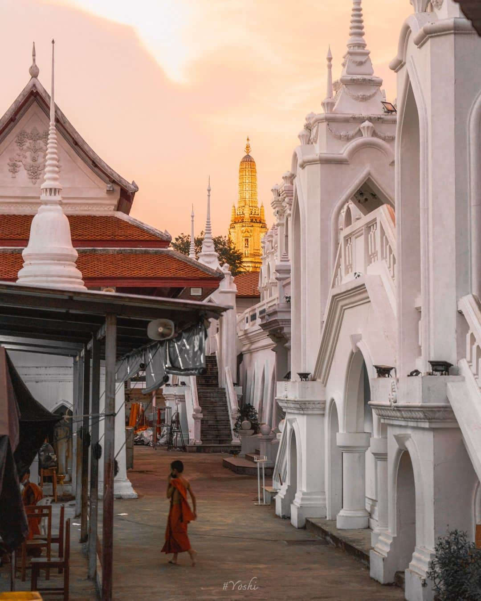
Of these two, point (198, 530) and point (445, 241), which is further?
point (198, 530)

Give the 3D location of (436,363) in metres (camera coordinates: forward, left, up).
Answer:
(9.06, -1.78, -0.57)

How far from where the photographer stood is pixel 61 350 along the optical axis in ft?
49.2

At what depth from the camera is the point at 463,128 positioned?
9.43m

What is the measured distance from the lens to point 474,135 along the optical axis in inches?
370

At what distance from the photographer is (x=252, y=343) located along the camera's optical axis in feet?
129

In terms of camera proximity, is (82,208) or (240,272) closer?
(82,208)

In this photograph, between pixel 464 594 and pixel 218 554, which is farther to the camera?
pixel 218 554

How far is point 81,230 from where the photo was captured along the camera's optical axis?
2373 cm

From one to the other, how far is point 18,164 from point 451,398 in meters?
18.2

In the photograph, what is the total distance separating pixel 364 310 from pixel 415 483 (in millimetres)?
4417

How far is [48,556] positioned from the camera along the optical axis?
35.4 ft

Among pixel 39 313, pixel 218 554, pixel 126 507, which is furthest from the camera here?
pixel 126 507

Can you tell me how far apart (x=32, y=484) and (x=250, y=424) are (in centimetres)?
1992

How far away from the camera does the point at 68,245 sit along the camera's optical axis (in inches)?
648

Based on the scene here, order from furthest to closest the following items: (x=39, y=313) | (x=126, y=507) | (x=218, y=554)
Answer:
1. (x=126, y=507)
2. (x=218, y=554)
3. (x=39, y=313)

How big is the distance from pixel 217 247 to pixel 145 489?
48236mm

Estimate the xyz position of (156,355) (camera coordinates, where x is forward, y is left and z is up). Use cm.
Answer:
(1035, 87, -58)

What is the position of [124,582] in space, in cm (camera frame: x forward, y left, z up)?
(1145, 133, -325)

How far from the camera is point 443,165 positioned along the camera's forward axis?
30.9 ft

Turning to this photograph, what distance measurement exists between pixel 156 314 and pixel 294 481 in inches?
354

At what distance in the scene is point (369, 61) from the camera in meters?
18.0

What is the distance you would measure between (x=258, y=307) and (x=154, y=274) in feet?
50.8
